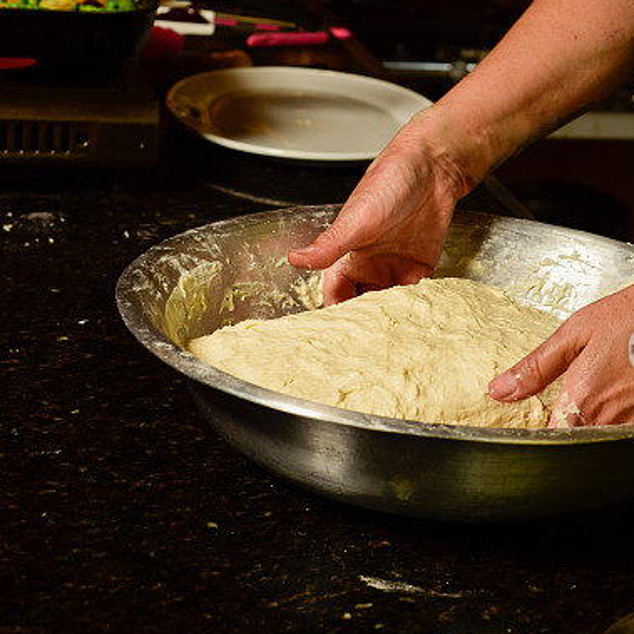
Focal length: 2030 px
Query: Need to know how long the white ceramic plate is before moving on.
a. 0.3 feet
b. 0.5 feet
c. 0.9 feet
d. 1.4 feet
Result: c
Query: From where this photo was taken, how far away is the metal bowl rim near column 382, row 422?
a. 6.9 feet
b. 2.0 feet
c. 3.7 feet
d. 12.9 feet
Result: c
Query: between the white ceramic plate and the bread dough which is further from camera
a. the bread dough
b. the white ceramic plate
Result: b
